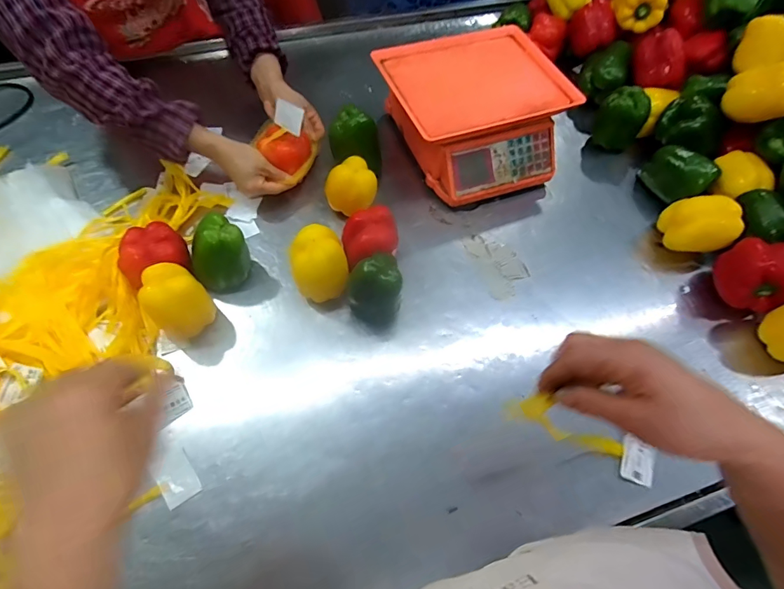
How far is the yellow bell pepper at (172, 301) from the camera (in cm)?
56.4
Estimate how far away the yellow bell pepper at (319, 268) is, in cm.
59.5
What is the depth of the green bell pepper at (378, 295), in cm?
57.7
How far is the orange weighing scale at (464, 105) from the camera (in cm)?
74.8
